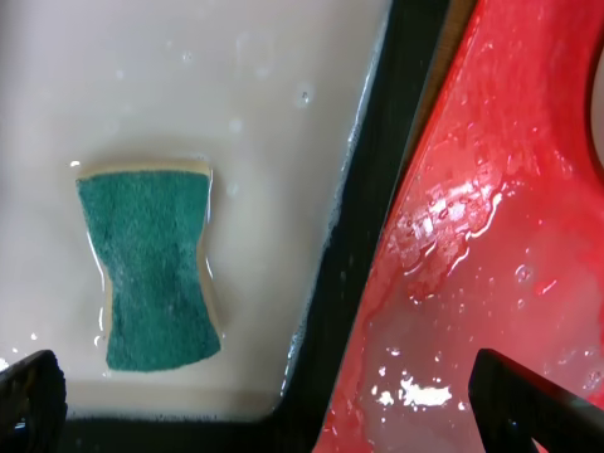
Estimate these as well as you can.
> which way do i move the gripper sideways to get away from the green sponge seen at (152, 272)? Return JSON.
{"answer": "right"}
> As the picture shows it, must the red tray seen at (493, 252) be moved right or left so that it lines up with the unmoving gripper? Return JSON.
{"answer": "left"}
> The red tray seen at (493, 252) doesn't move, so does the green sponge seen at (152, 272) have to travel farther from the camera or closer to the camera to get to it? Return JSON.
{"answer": "farther"}
